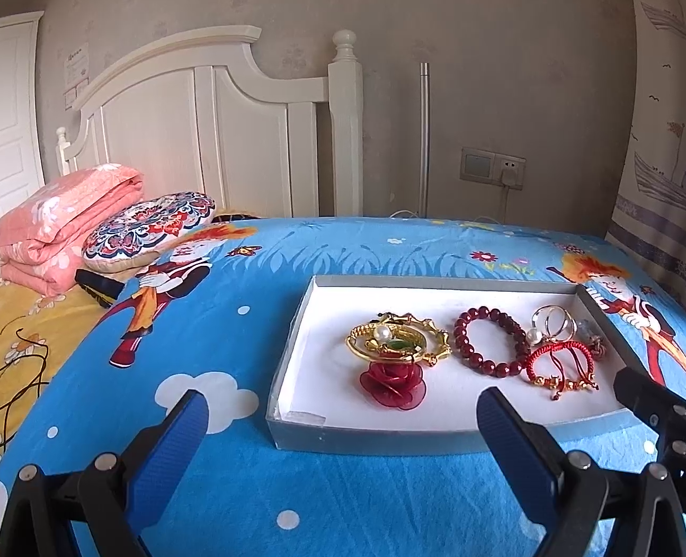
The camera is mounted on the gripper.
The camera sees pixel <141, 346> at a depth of 27.0 centimetres.
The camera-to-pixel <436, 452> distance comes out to 17.1 centimetres.
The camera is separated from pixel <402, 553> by 12.2 centimetres.
